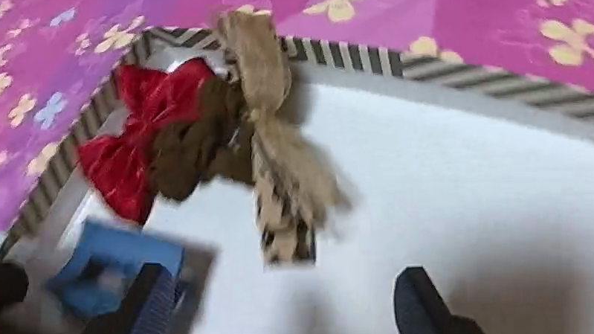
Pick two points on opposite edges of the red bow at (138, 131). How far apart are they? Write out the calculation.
Real span ≈ 8.8 cm
Edges: (105, 201), (166, 74)
Span in the image = √((166 − 105)² + (201 − 74)²) = 141 px
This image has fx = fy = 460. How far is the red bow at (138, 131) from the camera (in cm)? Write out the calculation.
Depth = focal length × real span ÷ span in the image = 460 × 8.8 ÷ 141 = 28.7 cm
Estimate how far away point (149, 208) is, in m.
0.26
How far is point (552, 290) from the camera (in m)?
0.16
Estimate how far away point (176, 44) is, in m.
0.30
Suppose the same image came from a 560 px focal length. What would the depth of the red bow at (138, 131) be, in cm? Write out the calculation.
Depth = focal length × real span ÷ span in the image = 560 × 8.8 ÷ 141 = 35.0 cm
